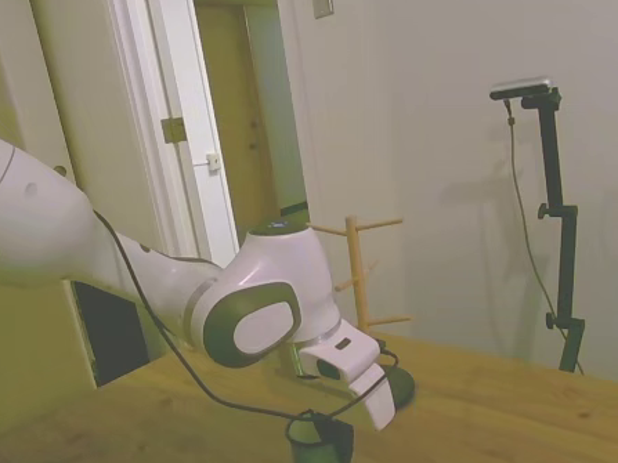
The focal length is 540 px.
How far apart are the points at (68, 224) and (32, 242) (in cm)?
3.0
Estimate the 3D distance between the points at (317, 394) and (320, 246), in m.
0.20
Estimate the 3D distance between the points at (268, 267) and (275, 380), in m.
0.22
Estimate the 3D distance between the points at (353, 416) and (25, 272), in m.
0.39
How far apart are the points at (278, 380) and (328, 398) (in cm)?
9.2
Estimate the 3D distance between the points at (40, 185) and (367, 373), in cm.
38.2
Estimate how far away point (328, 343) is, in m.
0.63
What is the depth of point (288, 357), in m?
0.64
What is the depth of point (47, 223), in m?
0.42
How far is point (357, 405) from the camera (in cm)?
63.6
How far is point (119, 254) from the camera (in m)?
0.58
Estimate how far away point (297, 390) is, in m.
0.71
